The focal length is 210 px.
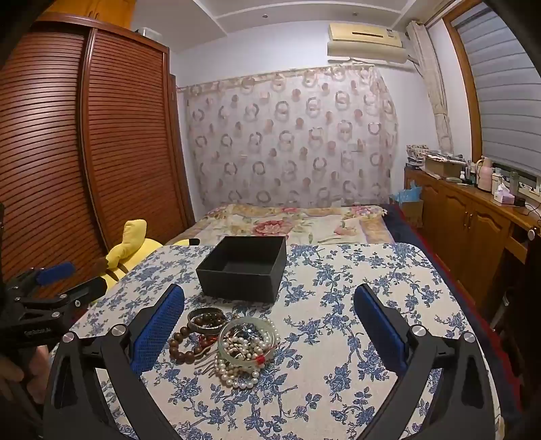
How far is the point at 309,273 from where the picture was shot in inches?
14.79

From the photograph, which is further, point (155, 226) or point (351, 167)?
point (351, 167)

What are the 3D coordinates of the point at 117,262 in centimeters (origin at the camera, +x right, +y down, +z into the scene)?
(-53.8, 12.0, 59.0)

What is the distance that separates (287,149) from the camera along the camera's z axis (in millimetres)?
2056

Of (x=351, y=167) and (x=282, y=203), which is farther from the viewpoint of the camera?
(x=282, y=203)

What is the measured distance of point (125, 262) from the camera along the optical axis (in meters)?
0.636

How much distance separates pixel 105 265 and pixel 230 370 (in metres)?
0.614

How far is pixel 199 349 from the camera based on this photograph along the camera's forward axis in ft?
0.739

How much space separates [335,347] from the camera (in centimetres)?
22.0

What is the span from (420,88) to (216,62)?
91.61 inches

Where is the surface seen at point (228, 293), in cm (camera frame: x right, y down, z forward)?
(-6.8, 10.6, 32.5)

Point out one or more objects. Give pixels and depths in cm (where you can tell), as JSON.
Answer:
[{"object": "metal bangle", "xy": [206, 320]}, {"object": "table", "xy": [338, 389], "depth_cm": 16.5}, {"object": "pale translucent bangle", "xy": [248, 342]}, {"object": "bed", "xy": [298, 223], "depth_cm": 134.0}, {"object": "brown wooden bead bracelet", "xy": [186, 345]}, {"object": "black box", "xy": [243, 274], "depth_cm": 29.8}]

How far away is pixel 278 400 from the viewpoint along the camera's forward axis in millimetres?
165

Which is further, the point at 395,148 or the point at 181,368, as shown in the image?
the point at 395,148

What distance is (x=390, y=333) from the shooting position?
0.066m

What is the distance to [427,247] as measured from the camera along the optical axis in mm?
846

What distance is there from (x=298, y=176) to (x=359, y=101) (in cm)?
106.7

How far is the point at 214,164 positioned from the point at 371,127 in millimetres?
1764
